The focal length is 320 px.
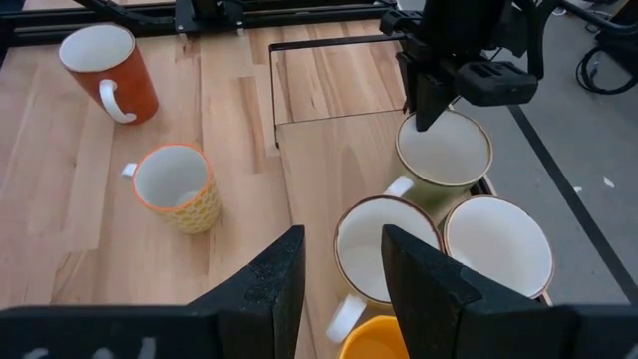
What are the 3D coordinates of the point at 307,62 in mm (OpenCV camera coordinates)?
(-16, -225, 608)

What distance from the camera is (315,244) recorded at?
15.34 inches

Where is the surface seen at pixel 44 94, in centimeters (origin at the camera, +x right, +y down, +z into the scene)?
(-45.3, -14.6, 53.3)

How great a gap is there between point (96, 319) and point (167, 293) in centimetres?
41.2

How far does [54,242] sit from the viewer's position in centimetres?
41.6

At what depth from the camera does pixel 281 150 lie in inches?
17.83

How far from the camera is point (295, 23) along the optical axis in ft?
2.16

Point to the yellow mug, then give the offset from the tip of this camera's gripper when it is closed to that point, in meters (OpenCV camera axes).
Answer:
[361,245], offset (0.028, 0.036, 0.166)

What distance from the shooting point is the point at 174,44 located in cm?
61.0

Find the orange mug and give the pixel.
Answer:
(384, 341)

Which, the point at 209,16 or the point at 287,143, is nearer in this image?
the point at 287,143

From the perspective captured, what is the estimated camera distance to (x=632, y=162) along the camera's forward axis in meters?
1.62

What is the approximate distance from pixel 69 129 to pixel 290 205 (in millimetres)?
383

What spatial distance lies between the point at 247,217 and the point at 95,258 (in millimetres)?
198

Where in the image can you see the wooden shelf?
(329, 165)

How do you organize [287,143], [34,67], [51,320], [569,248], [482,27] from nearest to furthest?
[51,320] → [482,27] → [287,143] → [34,67] → [569,248]

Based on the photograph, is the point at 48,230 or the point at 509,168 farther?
the point at 509,168

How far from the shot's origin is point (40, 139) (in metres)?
0.49

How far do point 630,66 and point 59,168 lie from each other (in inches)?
109.47

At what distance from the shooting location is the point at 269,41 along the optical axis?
24.79 inches
